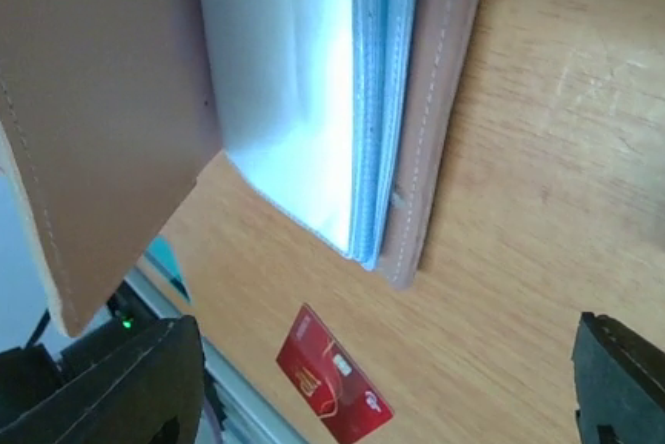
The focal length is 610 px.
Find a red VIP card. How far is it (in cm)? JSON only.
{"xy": [332, 384], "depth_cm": 25.5}
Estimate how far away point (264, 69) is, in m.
0.141
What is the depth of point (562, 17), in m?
0.096
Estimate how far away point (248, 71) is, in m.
0.147
